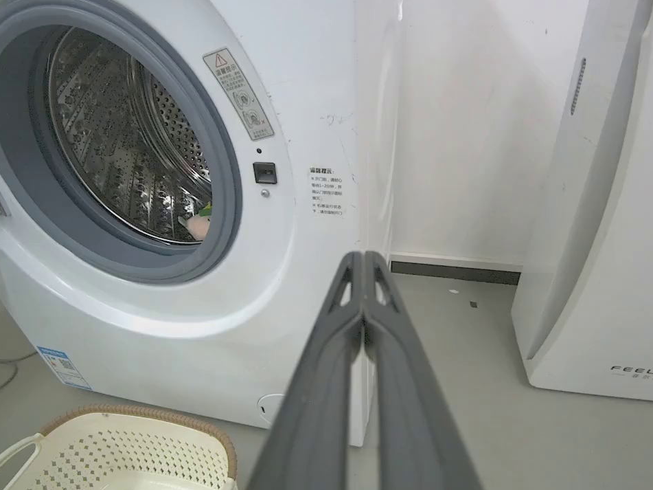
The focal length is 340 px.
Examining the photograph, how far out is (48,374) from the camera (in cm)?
76.9

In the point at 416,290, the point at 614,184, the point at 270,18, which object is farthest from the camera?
the point at 416,290

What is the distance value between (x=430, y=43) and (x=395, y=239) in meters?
0.47

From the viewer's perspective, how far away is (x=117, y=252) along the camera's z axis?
51.0 centimetres

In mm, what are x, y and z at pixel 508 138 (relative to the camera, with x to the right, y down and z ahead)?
(404, -237, 711)

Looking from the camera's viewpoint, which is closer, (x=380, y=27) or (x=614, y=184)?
(x=380, y=27)

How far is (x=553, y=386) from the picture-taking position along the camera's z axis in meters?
0.60

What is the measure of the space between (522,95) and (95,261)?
82.3 centimetres

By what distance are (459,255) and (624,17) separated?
0.62 meters

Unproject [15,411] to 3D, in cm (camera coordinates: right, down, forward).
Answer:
(-61.8, 33.1, 69.6)

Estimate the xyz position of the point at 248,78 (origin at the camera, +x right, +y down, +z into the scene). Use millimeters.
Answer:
(-69, -147, 303)

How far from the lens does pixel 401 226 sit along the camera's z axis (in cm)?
89.3

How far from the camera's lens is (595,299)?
46.6cm

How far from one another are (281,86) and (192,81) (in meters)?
0.10

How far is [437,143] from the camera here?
76.0cm

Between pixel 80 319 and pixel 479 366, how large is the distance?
729 millimetres

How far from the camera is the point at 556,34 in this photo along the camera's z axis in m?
0.60

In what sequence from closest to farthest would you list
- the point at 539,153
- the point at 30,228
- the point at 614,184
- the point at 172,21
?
the point at 172,21, the point at 614,184, the point at 30,228, the point at 539,153

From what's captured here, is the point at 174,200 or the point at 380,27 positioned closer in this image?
the point at 380,27

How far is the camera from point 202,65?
30.9 centimetres

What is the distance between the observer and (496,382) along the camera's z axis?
0.65 meters

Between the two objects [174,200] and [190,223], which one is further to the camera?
[174,200]

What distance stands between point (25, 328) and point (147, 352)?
0.26m
